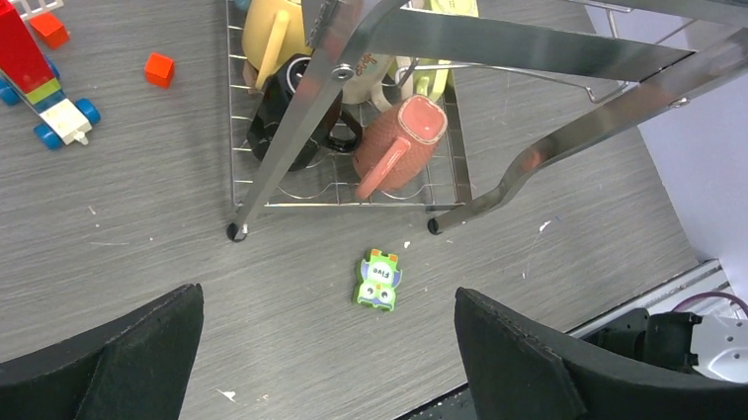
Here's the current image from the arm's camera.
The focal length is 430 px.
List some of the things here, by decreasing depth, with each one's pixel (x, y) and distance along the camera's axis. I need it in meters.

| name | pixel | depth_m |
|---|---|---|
| metal dish rack | [330, 180] | 0.546 |
| green owl toy | [378, 276] | 0.520 |
| orange cube | [158, 68] | 0.484 |
| red toy block | [45, 26] | 0.457 |
| pink mug | [396, 146] | 0.423 |
| yellow mug | [274, 32] | 0.418 |
| black mug | [281, 87] | 0.376 |

